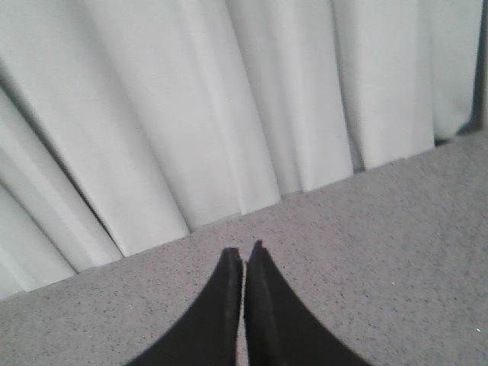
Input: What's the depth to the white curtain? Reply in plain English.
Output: The range from the camera to the white curtain is 18.7 inches.
